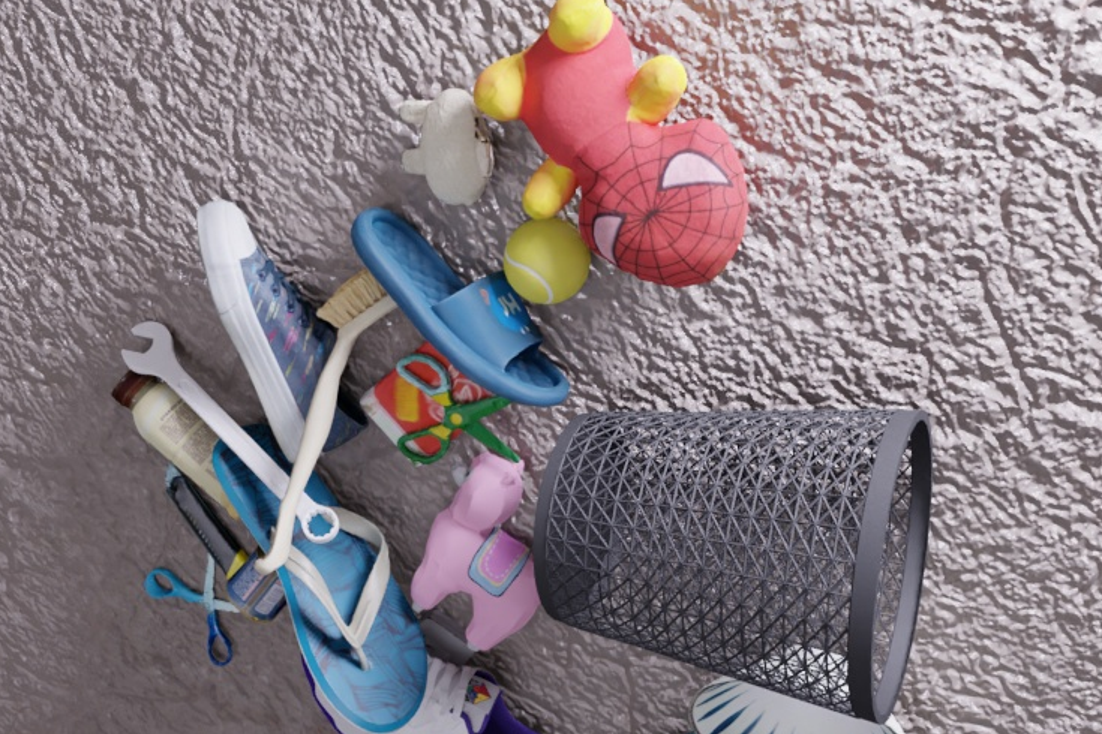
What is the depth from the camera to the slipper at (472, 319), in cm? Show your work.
Edges: (361, 213), (566, 398)
Physical size parallel to the image plane ≈ 21.1 cm
Size in pixels = sqrt((566 - 361)^2 + (398 - 213)^2) = 276 px
Focal length ≈ 1380 px
Depth = focal length * physical size / size in pixels = 1380 * 21.1 / 276 = 105.5 cm
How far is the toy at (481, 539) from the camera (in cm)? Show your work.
Edges: (524, 467), (462, 637)
Physical size parallel to the image plane ≈ 15.2 cm
Size in pixels = sqrt((524 - 462)^2 + (637 - 467)^2) = 181 px
Depth = focal length * physical size / size in pixels = 1380 * 15.2 / 181 = 115.9 cm
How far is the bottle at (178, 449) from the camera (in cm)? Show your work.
Edges: (111, 395), (234, 508)
Physical size parallel to the image plane ≈ 14.8 cm
Size in pixels = sqrt((234 - 111)^2 + (508 - 395)^2) = 167 px
Depth = focal length * physical size / size in pixels = 1380 * 14.8 / 167 = 122.3 cm
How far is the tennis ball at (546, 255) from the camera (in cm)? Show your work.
Edges: (502, 258), (591, 258)
Physical size parallel to the image plane ≈ 6.6 cm
Size in pixels = 591 - 502 = 89 px
Depth = focal length * physical size / size in pixels = 1380 * 6.6 / 89 = 102.3 cm
